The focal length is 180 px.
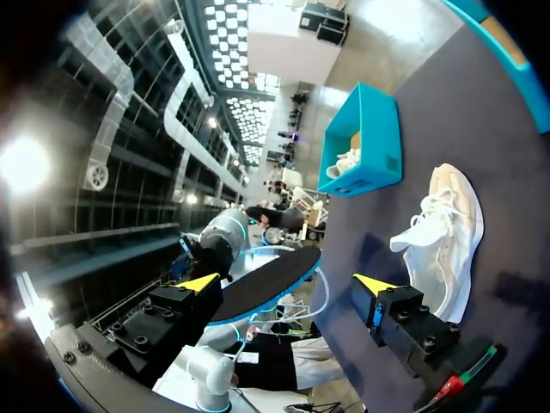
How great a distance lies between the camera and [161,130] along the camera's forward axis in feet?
12.735

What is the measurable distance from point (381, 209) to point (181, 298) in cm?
55.0

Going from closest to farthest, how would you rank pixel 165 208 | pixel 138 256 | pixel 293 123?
pixel 138 256 → pixel 165 208 → pixel 293 123

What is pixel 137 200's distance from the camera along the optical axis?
367.2cm

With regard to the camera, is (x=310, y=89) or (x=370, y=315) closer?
(x=370, y=315)

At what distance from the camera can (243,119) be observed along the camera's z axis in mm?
6808

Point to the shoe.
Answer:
(443,237)

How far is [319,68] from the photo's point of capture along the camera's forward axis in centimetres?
421.2

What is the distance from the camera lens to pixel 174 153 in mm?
4826

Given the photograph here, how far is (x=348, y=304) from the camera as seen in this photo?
22.26 inches

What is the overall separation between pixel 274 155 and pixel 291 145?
77.1 cm

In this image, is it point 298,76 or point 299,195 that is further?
point 298,76

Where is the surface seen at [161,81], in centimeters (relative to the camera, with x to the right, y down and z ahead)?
(-336.7, -350.3, 301.8)

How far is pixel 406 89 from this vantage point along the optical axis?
1.210 ft

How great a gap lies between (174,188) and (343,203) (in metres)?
6.155

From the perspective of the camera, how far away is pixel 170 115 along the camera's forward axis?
3.851 metres

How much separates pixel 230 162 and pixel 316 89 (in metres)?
4.693

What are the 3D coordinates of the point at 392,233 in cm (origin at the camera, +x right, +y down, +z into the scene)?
(28.5, 6.0, 43.0)

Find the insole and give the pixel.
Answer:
[265,288]
